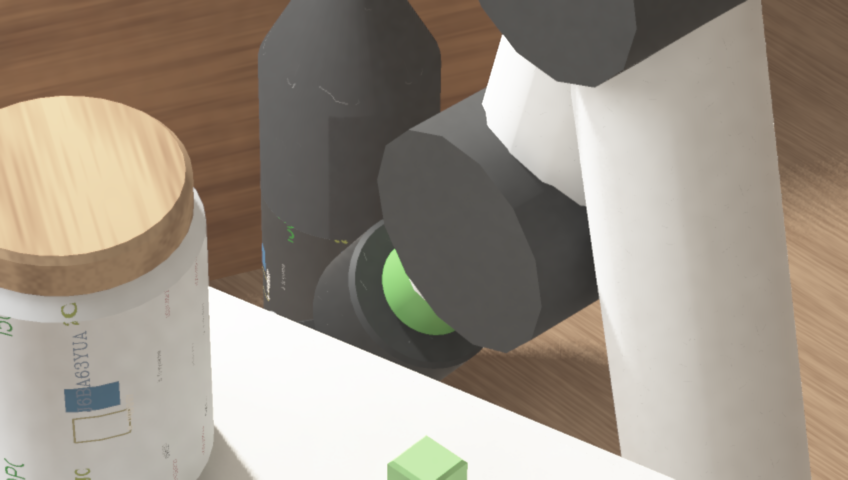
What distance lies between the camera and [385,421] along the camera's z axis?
41.71 inches

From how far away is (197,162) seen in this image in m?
1.84

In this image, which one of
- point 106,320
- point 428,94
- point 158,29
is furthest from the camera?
point 158,29

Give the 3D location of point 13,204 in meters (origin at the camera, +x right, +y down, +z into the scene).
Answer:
(-0.113, -0.010, 0.967)

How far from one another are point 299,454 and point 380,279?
354mm

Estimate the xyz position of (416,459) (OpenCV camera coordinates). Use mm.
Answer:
(-2, 64, 1024)

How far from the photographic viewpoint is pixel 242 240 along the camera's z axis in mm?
1891

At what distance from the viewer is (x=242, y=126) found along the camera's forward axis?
1.84 m

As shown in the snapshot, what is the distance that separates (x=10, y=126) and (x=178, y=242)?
6.2 centimetres

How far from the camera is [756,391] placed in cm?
124.3

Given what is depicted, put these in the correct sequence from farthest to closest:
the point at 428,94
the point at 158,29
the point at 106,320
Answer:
1. the point at 158,29
2. the point at 428,94
3. the point at 106,320

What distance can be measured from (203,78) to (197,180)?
0.07m

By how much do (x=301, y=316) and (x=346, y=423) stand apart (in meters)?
0.68

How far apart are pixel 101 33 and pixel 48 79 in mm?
36

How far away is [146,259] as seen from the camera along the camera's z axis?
96.2 cm

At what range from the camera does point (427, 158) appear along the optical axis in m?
1.27

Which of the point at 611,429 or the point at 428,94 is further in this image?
the point at 611,429

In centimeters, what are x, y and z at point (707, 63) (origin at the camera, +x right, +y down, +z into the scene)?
(9.5, -5.9, 117.1)

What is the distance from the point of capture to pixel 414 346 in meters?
1.39

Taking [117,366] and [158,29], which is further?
[158,29]

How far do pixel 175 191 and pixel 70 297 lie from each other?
42 millimetres

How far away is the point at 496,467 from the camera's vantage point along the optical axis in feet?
3.43

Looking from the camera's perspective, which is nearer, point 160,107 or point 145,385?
point 145,385
